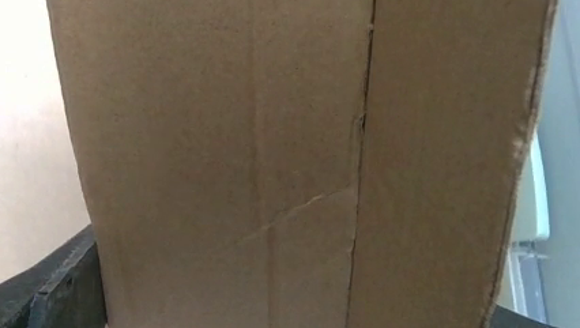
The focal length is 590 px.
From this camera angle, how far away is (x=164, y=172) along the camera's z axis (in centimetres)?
10.2

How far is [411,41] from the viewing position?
0.080 meters

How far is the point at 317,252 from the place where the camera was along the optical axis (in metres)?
0.104

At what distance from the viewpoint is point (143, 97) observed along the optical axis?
0.312 ft

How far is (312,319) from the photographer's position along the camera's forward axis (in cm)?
11.0

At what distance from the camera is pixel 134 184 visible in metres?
0.104

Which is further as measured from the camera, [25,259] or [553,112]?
[553,112]

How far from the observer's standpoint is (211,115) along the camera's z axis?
3.75 inches

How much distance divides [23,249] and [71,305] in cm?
26.1

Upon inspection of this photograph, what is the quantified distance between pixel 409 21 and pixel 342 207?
0.034 meters

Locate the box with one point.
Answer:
(286,49)

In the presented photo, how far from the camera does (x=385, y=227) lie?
0.094 metres

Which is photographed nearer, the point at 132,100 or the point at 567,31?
the point at 132,100

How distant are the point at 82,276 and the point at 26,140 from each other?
0.269 m

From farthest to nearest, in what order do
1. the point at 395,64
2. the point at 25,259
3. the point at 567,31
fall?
the point at 567,31, the point at 25,259, the point at 395,64

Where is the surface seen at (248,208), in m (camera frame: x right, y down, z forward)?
(-0.007, 0.008, 0.103)

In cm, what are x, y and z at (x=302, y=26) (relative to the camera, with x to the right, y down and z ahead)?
(0.2, -2.0, 8.6)
